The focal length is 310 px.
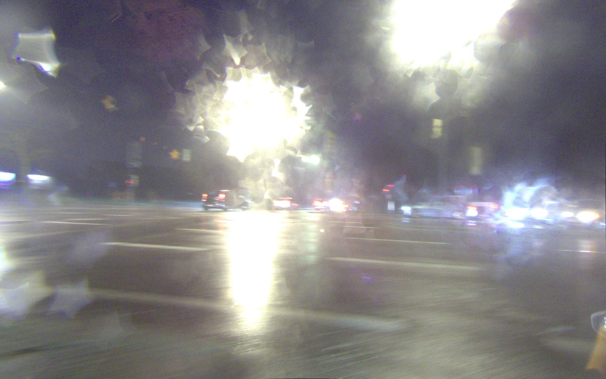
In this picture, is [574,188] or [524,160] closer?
[574,188]

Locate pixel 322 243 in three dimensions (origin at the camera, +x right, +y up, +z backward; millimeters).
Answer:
(469, -1342, -8386)

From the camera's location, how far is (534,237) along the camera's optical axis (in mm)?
10612

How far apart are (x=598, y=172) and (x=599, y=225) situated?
1760 centimetres

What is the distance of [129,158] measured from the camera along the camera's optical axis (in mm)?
36056

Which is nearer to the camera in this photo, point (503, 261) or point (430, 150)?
point (503, 261)

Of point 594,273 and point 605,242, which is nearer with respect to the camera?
point 594,273

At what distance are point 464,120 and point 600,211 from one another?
786 cm

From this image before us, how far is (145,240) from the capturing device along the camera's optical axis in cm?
827

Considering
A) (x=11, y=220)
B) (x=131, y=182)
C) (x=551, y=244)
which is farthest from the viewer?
(x=131, y=182)

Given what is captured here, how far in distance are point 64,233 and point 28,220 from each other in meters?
4.64

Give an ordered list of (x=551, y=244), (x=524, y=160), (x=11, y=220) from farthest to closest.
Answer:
(x=524, y=160)
(x=11, y=220)
(x=551, y=244)

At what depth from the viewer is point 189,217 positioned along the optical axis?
46.7ft

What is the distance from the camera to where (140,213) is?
52.9 ft

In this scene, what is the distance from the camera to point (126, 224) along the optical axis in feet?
37.2

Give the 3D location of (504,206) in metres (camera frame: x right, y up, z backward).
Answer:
(14.07, -1.00, -21.90)

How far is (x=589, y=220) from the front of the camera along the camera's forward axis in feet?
47.7

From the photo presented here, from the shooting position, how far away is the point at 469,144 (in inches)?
533

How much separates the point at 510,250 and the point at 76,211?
62.7 feet

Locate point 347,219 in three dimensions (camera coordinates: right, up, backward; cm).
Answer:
(205, -134, -1528)

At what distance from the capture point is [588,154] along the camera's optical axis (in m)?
27.3

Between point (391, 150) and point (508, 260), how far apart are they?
3546 centimetres

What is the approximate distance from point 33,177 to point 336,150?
66.2 meters
